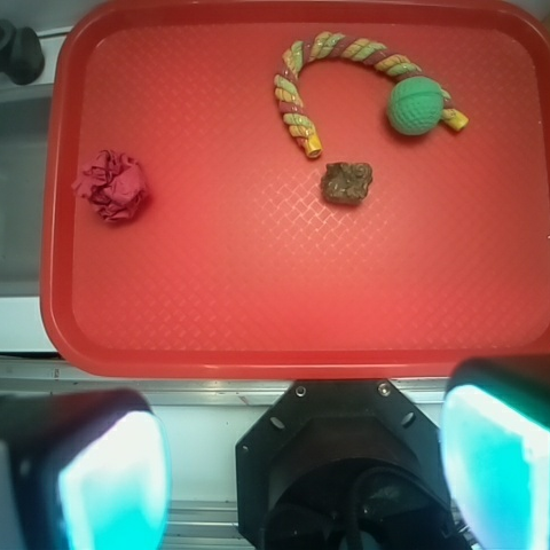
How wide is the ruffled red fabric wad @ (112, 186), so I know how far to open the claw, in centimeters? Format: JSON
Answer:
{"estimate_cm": 4.6}
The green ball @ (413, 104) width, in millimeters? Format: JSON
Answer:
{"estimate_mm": 40}
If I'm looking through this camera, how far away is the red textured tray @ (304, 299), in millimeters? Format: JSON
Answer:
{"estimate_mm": 291}
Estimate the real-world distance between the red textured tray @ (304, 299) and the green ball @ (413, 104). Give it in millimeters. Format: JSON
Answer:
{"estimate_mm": 163}
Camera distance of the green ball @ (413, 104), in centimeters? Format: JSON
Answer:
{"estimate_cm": 26.8}
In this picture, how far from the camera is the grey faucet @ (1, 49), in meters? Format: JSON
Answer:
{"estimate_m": 0.268}
